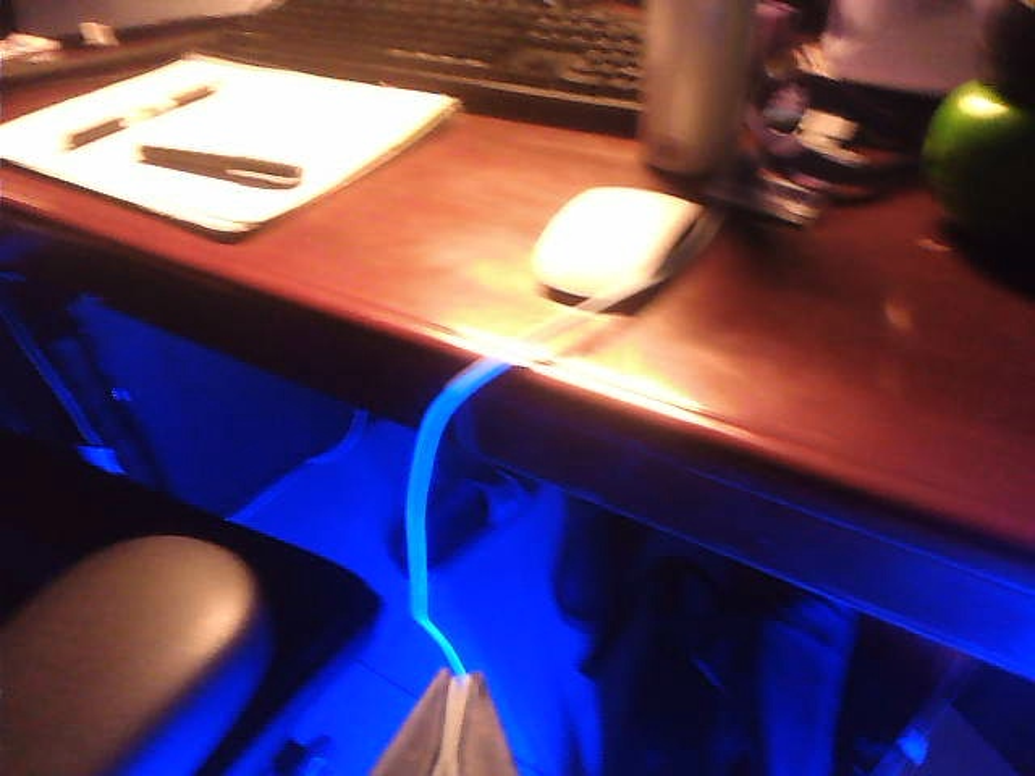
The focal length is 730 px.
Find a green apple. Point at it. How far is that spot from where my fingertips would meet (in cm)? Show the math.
Where the fingertips would meet: pixel (459, 684), depth: about 9.5 cm
Green apple: pixel (979, 146), depth: about 35.0 cm
Forward = object depth - fingertip depth = 35.0 - 9.5 = 25.5 cm
Right of the fingertips: about 22.2 cm
Down from the fingertips: about -15.4 cm
Distance = sqrt(forward^2 + right^2 + down^2) = sqrt(25.5^2 + 22.2^2 + (-15.4)^2) = 37.2 cm
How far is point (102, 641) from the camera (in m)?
0.303
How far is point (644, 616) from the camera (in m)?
1.111
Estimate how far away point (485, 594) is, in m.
1.186
